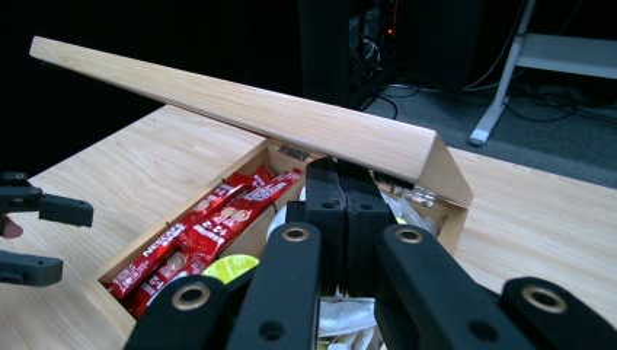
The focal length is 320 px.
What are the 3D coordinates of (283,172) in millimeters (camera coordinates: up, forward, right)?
(2, 370, -29)

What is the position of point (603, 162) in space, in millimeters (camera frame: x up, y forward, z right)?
(51, 1308, 1229)

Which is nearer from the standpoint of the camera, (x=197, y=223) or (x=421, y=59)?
(x=197, y=223)

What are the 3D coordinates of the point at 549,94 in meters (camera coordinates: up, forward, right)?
(0.450, 1.749, 1.346)

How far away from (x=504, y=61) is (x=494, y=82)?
113 millimetres

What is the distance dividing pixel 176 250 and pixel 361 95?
164.8 centimetres

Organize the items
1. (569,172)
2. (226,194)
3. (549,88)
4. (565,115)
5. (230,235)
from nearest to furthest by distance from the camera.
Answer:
1. (230,235)
2. (226,194)
3. (569,172)
4. (565,115)
5. (549,88)

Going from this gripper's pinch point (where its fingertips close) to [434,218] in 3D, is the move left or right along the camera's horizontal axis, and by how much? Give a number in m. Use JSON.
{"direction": "right", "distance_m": 0.100}

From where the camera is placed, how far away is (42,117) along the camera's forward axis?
3.159 feet

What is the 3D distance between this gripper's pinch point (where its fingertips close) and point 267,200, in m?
0.189

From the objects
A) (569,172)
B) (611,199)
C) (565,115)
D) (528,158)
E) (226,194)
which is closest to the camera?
(226,194)

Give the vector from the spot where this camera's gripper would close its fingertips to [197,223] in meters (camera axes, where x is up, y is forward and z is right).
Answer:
(-0.037, 0.166, -0.106)

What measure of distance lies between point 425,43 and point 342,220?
1.922 m

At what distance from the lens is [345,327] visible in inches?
8.09

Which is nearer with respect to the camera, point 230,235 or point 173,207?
point 230,235

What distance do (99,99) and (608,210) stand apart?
4.282 feet

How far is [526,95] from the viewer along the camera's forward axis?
176.7 centimetres

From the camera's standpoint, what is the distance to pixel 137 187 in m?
0.453

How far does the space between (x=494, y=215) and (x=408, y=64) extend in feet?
5.904

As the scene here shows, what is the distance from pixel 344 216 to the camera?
3.14 inches

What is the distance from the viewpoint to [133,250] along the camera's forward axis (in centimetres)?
26.7

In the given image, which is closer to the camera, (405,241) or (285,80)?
(405,241)

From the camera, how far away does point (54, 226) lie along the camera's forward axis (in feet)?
1.345

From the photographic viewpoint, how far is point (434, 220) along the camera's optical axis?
27.3cm

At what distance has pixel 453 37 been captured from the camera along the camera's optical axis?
59.95 inches

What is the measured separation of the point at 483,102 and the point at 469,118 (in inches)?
8.11

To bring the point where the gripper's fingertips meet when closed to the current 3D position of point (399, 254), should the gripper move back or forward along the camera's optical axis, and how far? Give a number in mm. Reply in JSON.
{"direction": "back", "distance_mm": 47}
